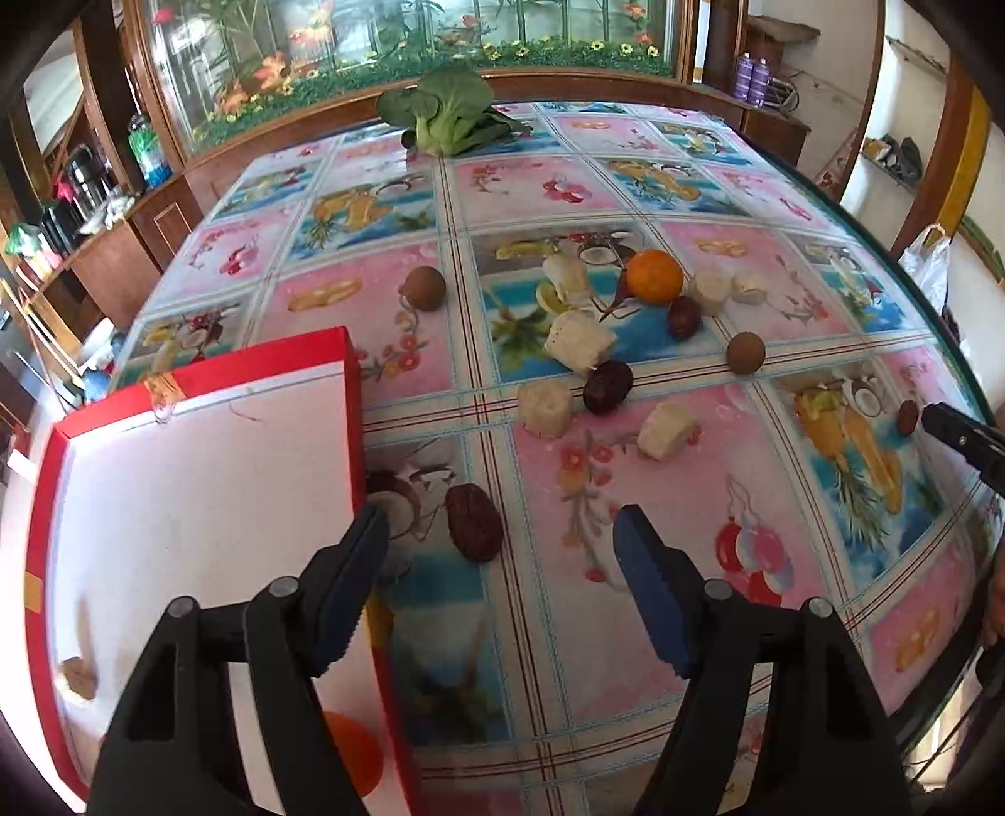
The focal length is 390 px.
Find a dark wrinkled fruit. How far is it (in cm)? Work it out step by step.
Position in the image: (472, 516)
Edges: (467, 483), (482, 562)
Size in the image = √((482 − 467)² + (562 − 483)²) = 80 px
True size ≈ 2.9 cm
Depth = focal length × true size ÷ size in the image = 390 × 2.9 ÷ 80 = 14.1 cm
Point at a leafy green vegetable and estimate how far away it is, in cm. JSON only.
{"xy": [451, 117], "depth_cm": 30.3}
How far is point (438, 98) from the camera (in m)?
0.29
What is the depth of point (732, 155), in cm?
37.0
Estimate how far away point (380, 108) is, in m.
0.30
